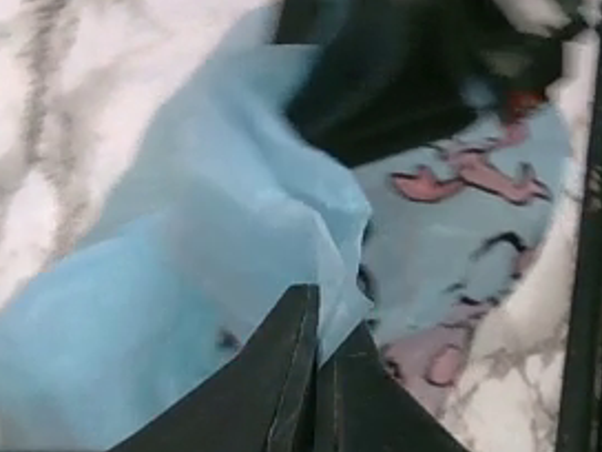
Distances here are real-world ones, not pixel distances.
How far is the spot at pixel 191,444 to the spot at pixel 580,404? -> 0.43 m
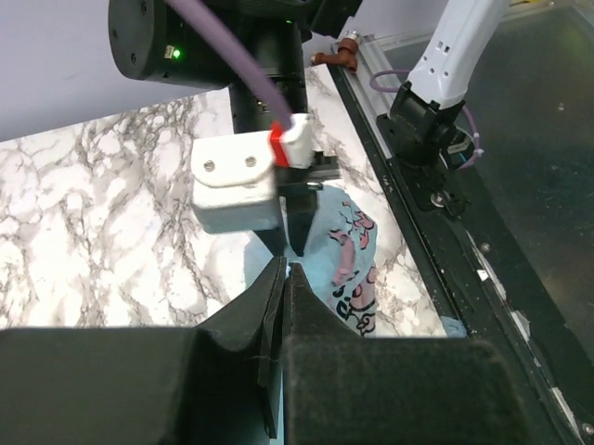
How far is the spot at pixel 97,131 to the spot at pixel 91,178? -> 0.11 m
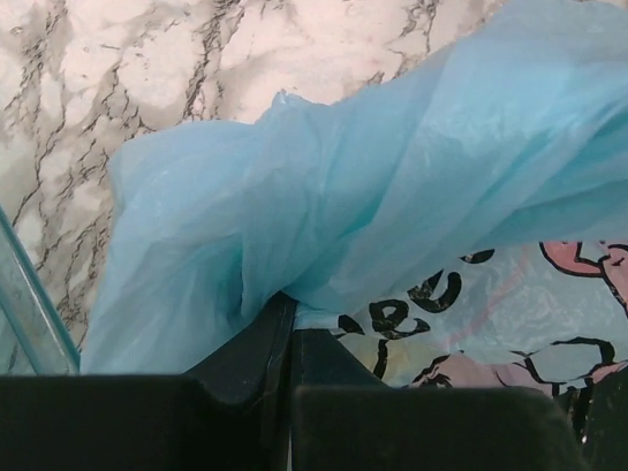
How far is the spot at pixel 13,298 to the spot at pixel 622,439? -> 0.37 m
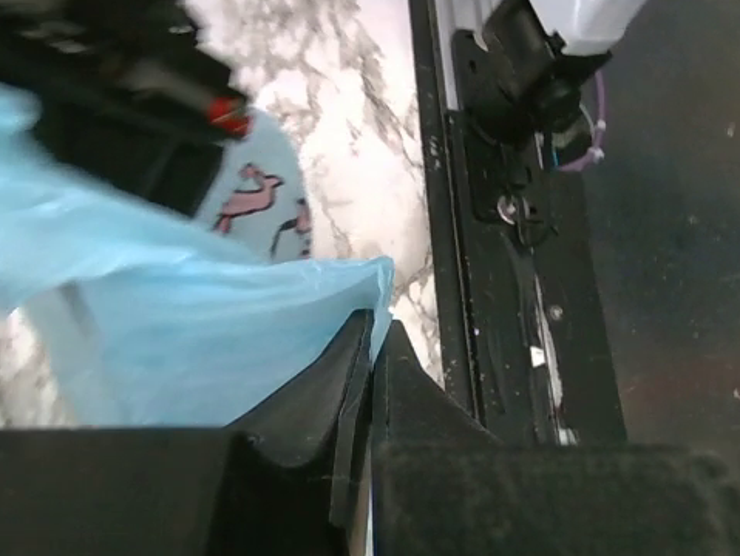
How far is the spot at pixel 269,238 to the spot at pixel 612,147? -> 0.40 m
